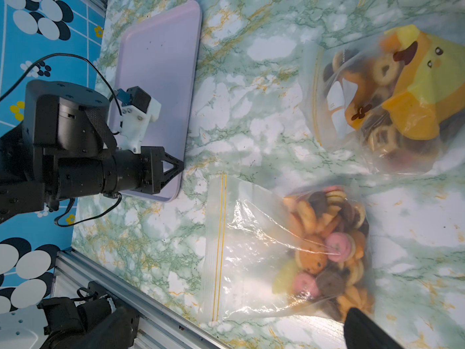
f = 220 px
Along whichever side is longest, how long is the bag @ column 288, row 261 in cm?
about 23.4 centimetres
